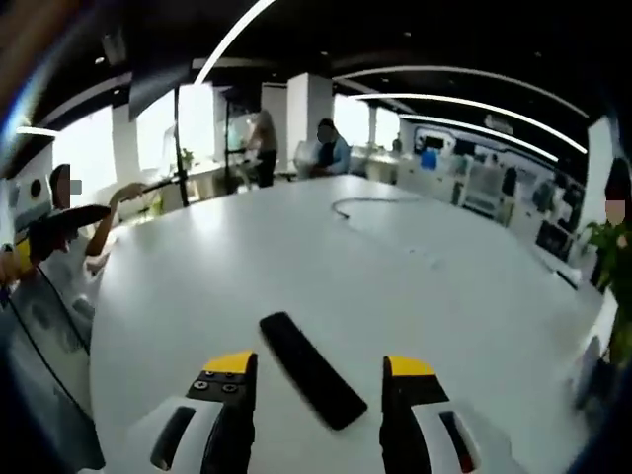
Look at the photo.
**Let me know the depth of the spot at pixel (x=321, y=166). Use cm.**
220.2

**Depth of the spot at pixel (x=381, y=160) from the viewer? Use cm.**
248.9

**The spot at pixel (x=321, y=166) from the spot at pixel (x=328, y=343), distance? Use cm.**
225.4

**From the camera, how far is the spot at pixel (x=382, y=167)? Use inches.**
96.6

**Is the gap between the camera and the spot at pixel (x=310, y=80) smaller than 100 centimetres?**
no

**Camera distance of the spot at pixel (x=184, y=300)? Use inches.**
10.2

